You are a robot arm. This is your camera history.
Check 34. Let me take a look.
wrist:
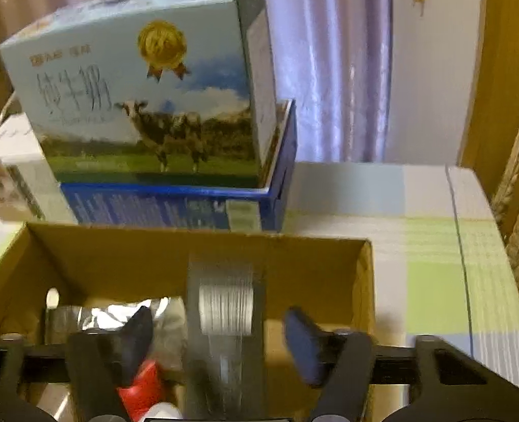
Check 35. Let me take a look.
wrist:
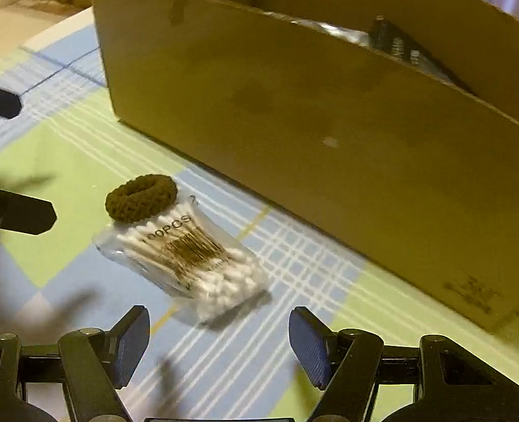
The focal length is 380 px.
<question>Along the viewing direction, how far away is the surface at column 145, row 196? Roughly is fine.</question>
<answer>0.23 metres</answer>
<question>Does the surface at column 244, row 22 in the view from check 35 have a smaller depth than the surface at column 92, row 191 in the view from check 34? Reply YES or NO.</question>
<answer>YES</answer>
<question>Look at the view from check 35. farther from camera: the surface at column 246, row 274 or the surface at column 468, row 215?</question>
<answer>the surface at column 246, row 274</answer>
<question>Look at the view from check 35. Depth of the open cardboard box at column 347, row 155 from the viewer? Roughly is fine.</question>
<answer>0.19 metres</answer>
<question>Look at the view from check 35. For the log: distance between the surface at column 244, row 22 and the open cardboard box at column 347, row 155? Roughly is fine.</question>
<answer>0.08 metres</answer>
